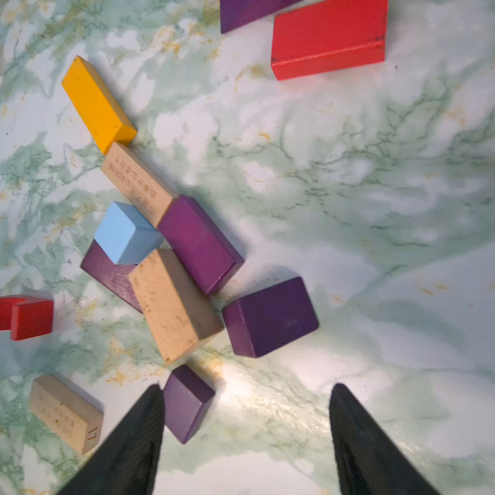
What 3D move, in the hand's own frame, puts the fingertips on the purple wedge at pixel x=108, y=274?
9.8 centimeters left, 2.3 centimeters down and 10.9 centimeters forward.
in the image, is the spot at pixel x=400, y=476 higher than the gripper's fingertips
No.
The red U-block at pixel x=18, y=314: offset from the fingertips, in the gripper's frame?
18.5 centimeters left, 6.5 centimeters down and 11.6 centimeters forward.
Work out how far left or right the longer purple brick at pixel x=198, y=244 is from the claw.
2.7 centimeters left.
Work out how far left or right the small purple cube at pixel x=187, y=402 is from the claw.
3.3 centimeters left.
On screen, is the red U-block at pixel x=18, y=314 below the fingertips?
No.
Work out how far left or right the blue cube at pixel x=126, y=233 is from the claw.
7.6 centimeters left.
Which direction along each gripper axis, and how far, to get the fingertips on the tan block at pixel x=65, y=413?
13.8 centimeters left, 12.2 centimeters down and 7.5 centimeters forward.
